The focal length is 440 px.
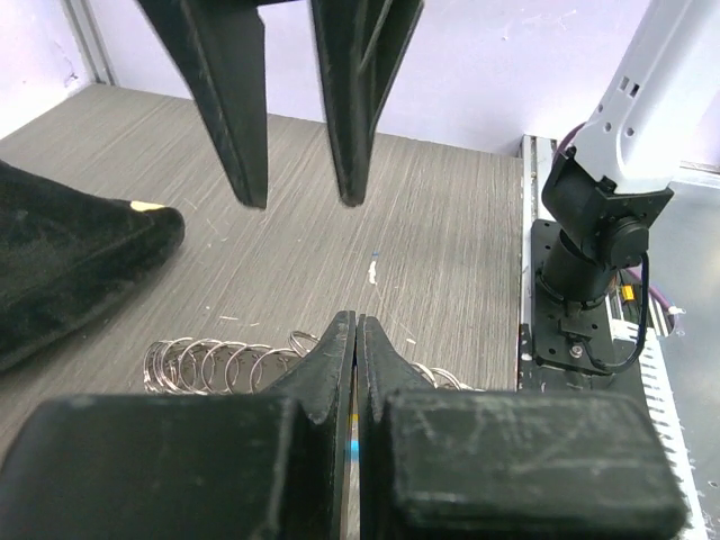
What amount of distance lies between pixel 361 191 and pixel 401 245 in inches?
14.06

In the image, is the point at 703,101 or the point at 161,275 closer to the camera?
the point at 703,101

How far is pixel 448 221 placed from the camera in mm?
524

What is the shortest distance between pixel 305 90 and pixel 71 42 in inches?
15.58

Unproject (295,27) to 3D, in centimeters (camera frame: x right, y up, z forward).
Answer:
(-9.3, 35.0, 62.8)

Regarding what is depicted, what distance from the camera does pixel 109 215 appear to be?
1.249ft

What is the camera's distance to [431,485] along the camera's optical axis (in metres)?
0.031

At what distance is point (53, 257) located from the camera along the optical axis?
1.103 ft

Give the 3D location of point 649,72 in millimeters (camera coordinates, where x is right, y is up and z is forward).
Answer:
(185, 128, 280)

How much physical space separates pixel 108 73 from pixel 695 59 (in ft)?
2.762

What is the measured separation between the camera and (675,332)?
0.421 meters

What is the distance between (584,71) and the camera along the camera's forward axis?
23.27 inches

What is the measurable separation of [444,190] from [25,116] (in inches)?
24.26

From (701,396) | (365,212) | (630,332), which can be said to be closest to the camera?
(701,396)

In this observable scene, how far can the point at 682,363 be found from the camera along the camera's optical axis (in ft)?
1.302

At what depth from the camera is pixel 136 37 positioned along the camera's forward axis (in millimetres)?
710

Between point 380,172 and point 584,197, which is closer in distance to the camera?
point 584,197

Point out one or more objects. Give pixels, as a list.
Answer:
- keyring (208, 362)
